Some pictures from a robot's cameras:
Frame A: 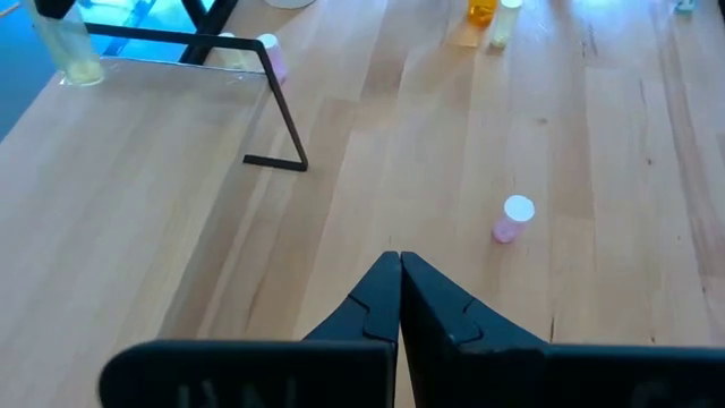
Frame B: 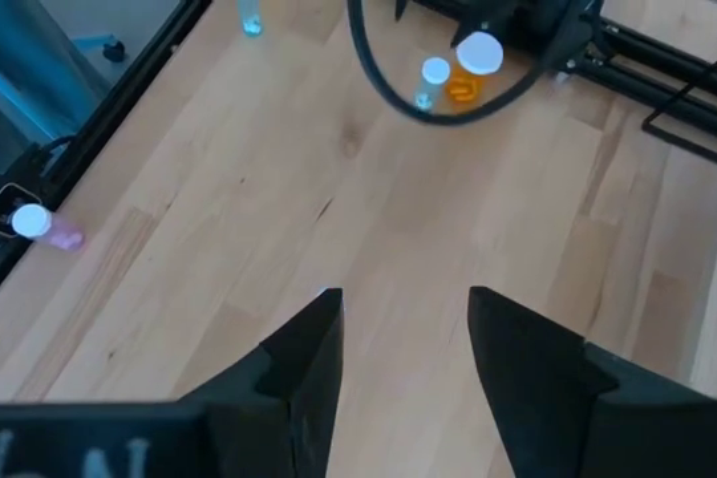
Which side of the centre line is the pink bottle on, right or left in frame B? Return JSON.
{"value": "left"}
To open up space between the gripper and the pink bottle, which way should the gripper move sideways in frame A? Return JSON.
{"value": "left"}
